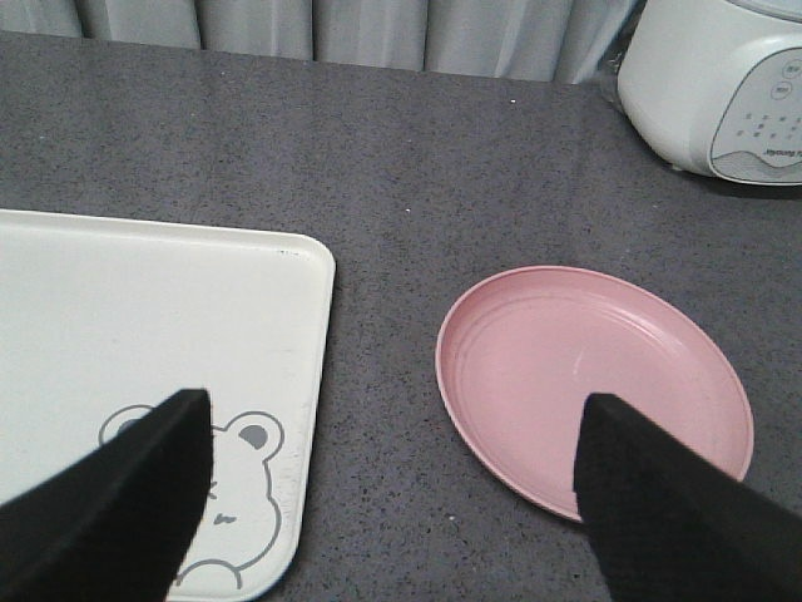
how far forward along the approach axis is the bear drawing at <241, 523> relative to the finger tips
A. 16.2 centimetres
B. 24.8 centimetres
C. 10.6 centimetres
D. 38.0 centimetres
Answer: A
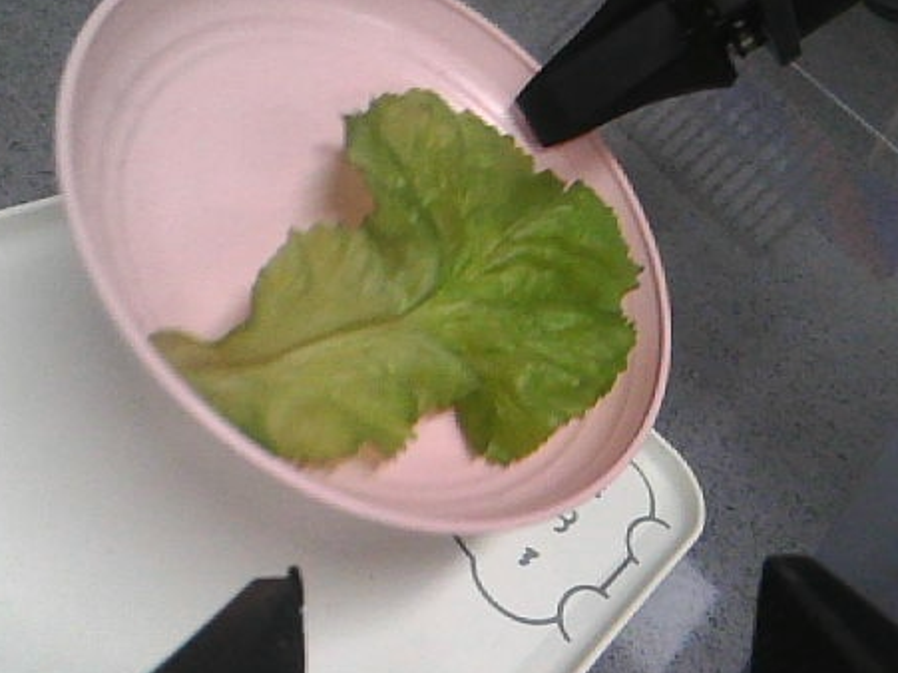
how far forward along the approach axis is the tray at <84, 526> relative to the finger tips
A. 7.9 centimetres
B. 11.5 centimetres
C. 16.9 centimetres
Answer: C
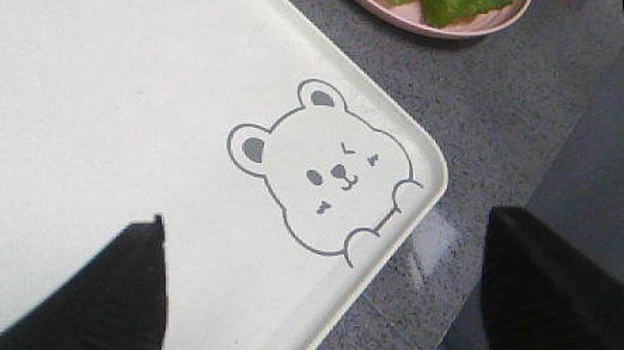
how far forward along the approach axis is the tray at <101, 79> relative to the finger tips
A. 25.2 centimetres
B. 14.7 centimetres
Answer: A
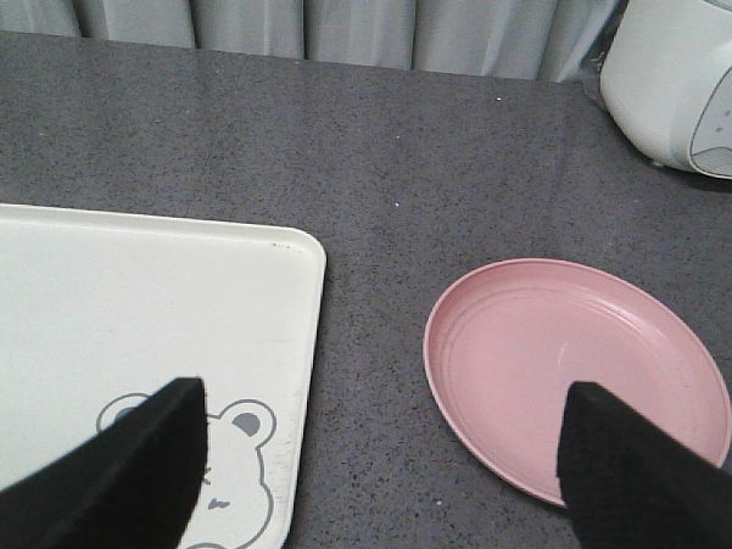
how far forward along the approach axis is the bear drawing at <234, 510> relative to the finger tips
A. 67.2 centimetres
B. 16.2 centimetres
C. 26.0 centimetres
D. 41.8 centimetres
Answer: B
